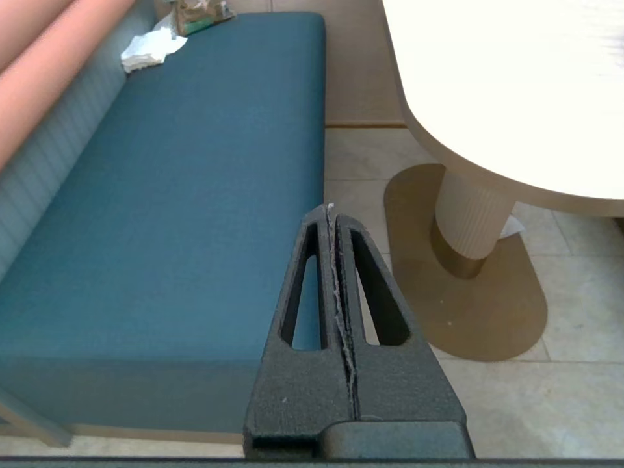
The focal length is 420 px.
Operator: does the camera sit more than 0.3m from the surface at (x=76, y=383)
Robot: yes
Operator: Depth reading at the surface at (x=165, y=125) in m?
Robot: ~0.869m
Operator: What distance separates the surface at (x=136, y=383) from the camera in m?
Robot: ~0.570m
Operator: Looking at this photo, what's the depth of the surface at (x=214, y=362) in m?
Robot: ~0.519m
